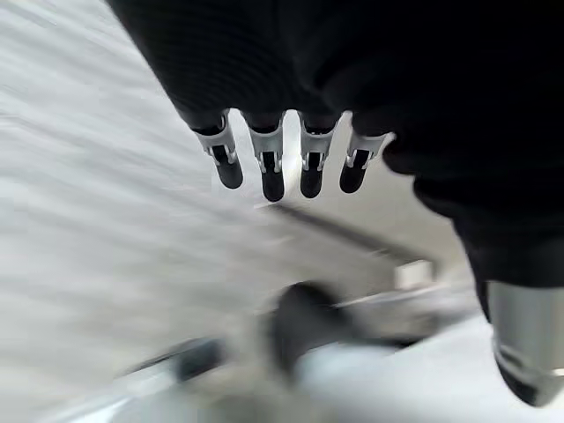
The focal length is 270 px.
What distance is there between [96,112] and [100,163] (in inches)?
5.75

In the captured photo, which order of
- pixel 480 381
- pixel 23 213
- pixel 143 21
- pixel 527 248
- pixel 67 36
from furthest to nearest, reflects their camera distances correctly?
pixel 67 36 > pixel 23 213 > pixel 480 381 > pixel 527 248 > pixel 143 21

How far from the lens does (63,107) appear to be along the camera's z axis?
66.8 cm

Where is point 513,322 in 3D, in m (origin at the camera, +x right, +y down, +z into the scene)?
(0.089, 0.038, 0.109)

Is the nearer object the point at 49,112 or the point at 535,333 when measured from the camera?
the point at 535,333

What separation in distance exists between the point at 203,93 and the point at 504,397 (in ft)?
0.907

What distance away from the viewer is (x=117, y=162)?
67.4 centimetres

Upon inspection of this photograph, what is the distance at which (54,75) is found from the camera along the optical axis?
2.241 ft

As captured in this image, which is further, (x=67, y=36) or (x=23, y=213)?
(x=67, y=36)

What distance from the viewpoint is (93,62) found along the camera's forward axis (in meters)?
0.737

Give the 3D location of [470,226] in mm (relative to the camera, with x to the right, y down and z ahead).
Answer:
(59, 0, 91)

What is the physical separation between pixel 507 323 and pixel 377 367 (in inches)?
7.58

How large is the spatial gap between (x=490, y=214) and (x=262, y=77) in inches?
2.94

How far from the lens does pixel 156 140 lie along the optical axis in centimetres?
73.3

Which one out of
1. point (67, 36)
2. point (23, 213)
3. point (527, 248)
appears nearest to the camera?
point (527, 248)

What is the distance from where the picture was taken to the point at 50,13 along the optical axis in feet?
2.389

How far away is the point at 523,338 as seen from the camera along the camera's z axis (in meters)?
0.110

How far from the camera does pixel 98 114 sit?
2.286 feet

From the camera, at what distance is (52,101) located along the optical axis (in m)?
0.661

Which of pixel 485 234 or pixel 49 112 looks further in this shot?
pixel 49 112

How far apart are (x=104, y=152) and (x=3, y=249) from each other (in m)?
0.285

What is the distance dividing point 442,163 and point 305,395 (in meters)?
0.322

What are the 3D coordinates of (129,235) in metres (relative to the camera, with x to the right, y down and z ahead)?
(-0.362, 0.019, 0.631)
